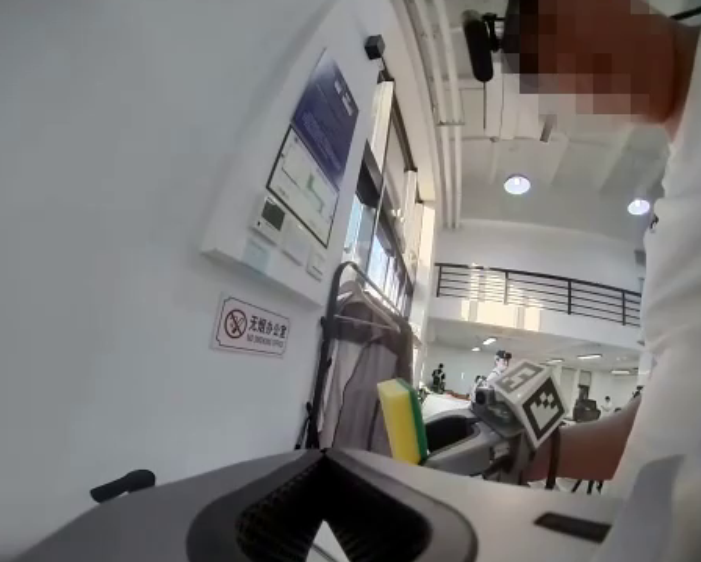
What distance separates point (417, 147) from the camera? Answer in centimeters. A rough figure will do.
364
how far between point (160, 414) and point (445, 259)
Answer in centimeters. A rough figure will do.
538
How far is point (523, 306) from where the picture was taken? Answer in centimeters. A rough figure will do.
433
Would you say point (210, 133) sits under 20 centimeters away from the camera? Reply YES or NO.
NO
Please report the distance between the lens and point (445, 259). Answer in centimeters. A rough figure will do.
507
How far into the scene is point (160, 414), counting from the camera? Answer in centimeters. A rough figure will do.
30
